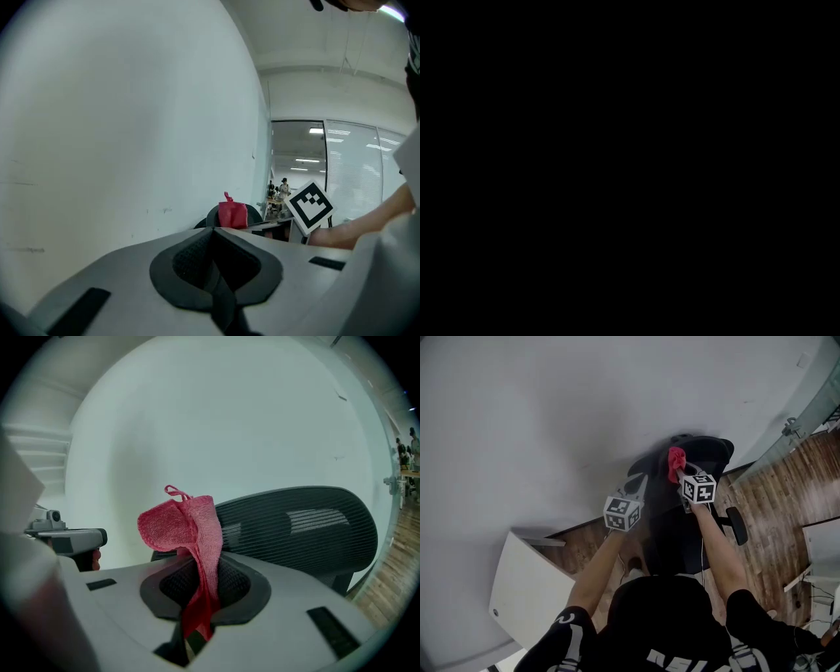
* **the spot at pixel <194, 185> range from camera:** 33 centimetres
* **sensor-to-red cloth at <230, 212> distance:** 21 centimetres
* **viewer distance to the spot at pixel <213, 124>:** 40 centimetres
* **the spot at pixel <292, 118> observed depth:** 153 centimetres
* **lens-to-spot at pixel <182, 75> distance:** 26 centimetres
